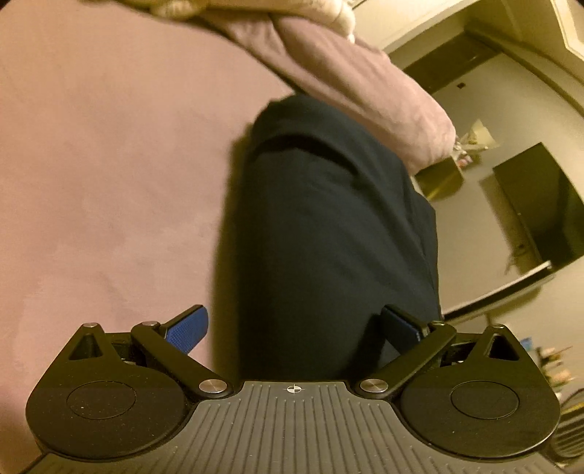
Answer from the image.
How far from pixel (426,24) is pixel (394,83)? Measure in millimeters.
1706
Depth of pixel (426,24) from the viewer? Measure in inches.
55.0
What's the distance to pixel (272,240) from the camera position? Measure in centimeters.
17.5
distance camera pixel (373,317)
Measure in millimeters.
155
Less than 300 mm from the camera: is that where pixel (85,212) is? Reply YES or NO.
YES.
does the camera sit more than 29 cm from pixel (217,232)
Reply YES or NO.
NO.
